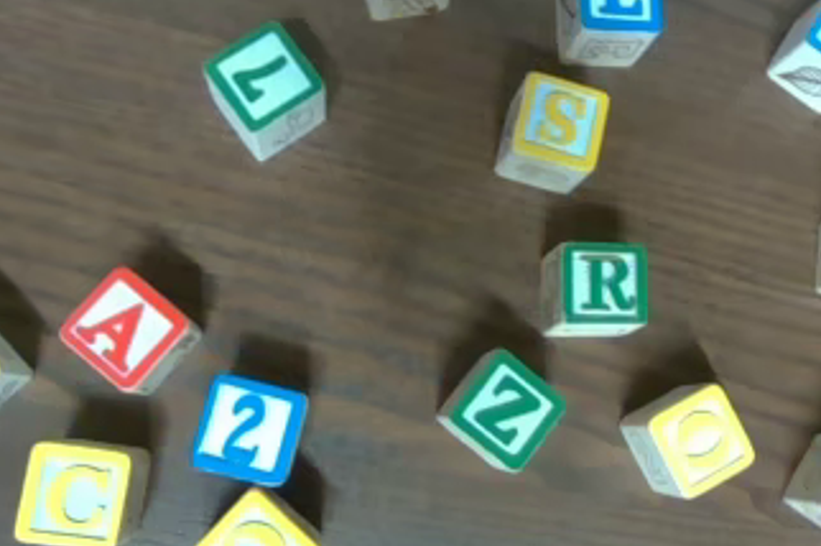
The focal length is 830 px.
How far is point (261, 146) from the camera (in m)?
0.286
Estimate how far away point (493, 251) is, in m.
0.307
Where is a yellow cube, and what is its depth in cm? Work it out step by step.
Pixel: (684, 440)
Edges: (665, 396), (712, 489)
Span in the image = √((712 - 665)² + (489 - 396)²) = 104 px
Physical span ≈ 3.5 cm
Distance = focal length · physical span / span in the image = 830 · 3.5 / 104 = 27.9 cm
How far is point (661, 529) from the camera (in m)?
0.303
